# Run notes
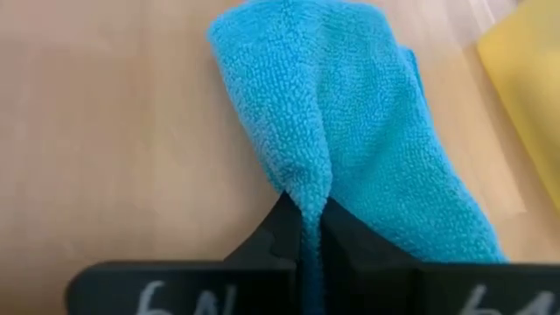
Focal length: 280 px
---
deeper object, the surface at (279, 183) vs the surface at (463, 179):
the surface at (463, 179)
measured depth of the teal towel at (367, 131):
4.8 inches
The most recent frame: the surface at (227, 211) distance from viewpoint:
3.7 inches
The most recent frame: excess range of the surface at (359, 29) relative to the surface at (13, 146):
2.1 inches
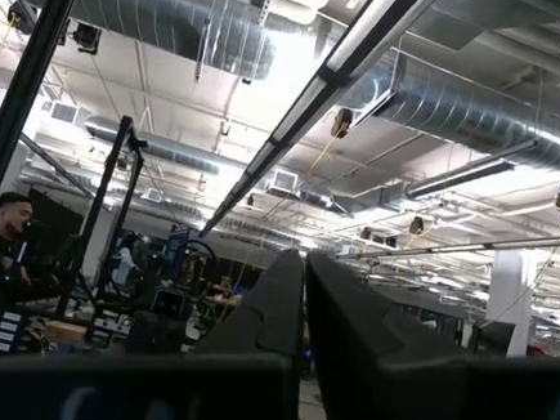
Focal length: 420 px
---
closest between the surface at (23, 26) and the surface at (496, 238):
the surface at (23, 26)
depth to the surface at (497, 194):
165.1 inches
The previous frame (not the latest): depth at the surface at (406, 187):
4.4 inches
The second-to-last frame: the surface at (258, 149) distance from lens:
3.9 inches
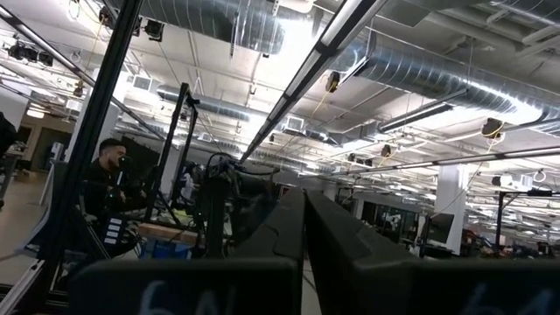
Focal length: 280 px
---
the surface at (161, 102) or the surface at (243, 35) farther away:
the surface at (161, 102)
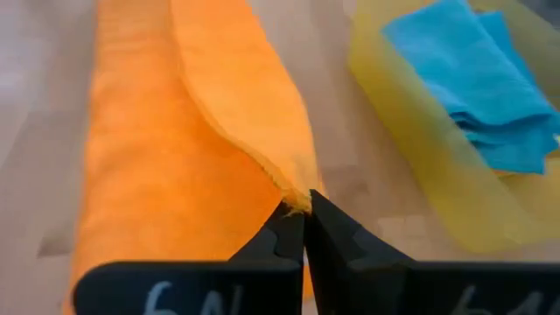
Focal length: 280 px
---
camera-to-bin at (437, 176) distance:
8.9 inches
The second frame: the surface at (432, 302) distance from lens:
198.2 inches
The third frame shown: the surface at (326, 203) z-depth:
3.6 inches
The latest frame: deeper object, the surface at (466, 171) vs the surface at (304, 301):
the surface at (466, 171)
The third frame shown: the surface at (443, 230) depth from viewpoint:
136.3 inches
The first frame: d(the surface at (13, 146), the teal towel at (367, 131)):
4.6 inches
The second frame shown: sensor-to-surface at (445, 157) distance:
147.3 inches
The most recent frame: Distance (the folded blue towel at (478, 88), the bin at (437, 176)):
3.1 inches
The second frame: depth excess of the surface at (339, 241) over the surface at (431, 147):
55.3 inches
